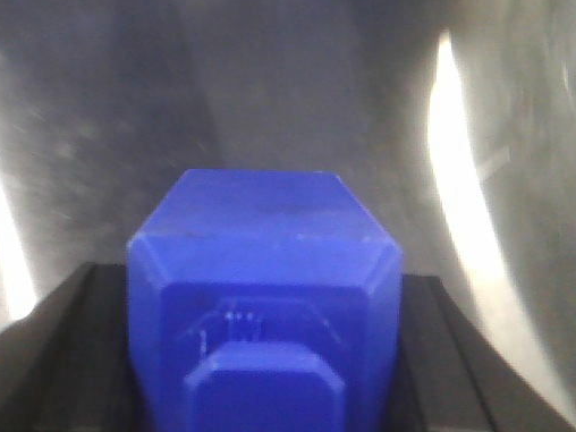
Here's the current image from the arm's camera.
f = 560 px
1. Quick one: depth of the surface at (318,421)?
8.2cm
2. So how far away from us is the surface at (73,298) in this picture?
9.6cm
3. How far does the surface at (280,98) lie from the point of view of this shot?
33.3cm
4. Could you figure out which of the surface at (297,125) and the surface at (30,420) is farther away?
The surface at (297,125)
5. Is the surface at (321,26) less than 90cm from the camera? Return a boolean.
True
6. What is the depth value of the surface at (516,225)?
32.7cm
